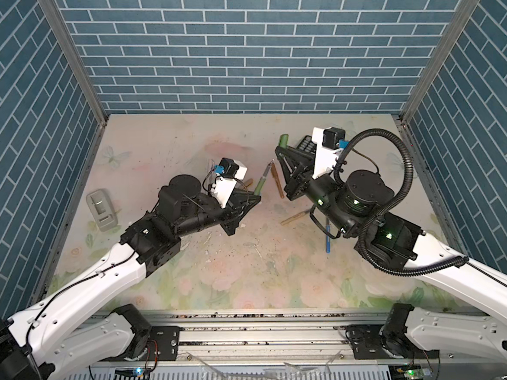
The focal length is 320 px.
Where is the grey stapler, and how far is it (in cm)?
(99, 202), 96.9 cm
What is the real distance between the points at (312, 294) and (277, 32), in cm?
76.6
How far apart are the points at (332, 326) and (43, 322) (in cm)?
64.5
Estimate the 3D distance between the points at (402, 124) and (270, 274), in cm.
81.0
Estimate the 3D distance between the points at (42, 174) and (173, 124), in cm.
46.5
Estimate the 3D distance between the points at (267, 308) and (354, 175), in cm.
50.0
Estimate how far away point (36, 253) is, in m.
0.868
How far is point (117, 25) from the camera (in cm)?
98.4
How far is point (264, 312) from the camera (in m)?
0.825
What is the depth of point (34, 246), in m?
0.866
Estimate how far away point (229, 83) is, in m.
1.151
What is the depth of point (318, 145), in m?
0.546
